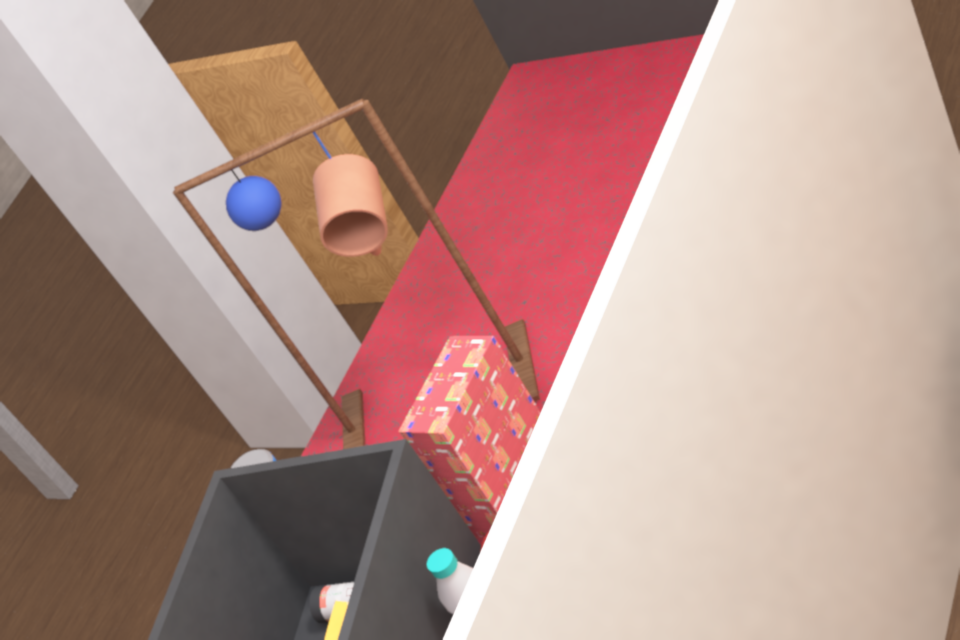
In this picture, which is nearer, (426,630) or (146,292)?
(426,630)

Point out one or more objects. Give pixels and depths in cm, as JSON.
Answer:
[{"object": "mug", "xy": [350, 194], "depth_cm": 178.8}, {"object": "ball", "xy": [253, 203], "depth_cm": 182.8}]

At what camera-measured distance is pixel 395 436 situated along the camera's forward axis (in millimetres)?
2070

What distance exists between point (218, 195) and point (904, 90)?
1368 mm

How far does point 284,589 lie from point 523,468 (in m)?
0.627

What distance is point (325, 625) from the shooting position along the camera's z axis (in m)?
1.869

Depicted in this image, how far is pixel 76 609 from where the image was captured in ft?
10.615

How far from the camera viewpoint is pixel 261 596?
183.1 centimetres

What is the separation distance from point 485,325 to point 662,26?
0.631 m

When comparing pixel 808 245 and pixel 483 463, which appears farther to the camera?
pixel 808 245

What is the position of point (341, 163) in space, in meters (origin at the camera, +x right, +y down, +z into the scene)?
(-0.164, -0.185, 1.822)

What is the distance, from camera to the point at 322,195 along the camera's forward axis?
180.8cm

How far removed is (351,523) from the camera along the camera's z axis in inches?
71.49

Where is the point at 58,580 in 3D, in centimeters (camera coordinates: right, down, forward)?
(-91.0, 56.3, 333.3)

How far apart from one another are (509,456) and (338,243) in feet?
1.063

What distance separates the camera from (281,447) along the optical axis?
332.2cm

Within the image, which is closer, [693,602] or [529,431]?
[693,602]

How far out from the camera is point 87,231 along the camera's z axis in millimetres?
2966
